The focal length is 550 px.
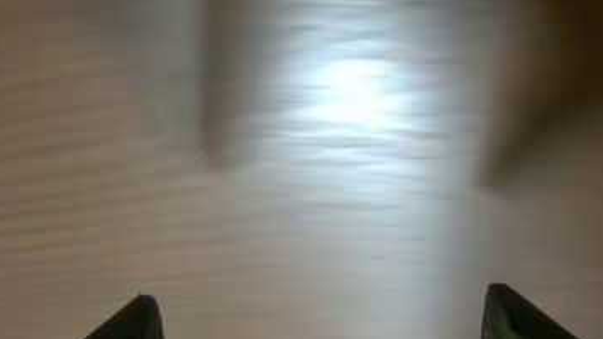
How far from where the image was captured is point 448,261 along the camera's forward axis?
0.128 m

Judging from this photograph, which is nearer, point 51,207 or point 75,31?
point 75,31

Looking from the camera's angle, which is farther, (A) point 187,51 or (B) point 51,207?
(B) point 51,207

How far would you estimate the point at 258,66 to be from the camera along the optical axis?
0.093 meters

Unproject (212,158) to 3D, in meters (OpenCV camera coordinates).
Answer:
(-0.017, -0.002, 0.108)

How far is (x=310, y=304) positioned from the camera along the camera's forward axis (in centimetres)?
14.1

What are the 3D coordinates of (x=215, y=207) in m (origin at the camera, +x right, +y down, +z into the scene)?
(-0.018, 0.008, 0.117)

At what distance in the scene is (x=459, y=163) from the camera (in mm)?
107

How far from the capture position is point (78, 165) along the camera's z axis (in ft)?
0.359

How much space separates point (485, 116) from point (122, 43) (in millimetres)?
65

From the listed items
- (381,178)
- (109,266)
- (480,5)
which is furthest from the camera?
(109,266)

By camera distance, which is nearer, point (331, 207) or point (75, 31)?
point (75, 31)

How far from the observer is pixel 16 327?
152 mm

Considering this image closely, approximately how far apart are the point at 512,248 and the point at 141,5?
0.094 meters

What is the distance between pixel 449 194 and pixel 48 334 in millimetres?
115

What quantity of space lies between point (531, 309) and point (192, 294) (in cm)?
8.5

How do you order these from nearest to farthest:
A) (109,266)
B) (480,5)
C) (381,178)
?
1. (480,5)
2. (381,178)
3. (109,266)

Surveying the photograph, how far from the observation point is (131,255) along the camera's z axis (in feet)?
0.423

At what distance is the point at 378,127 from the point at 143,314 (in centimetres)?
5.1

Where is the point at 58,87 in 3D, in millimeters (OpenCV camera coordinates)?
(-43, -15, 96)

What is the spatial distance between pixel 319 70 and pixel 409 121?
20 mm

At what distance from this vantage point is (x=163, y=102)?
9.8 cm

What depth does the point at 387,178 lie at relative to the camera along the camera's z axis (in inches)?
4.35
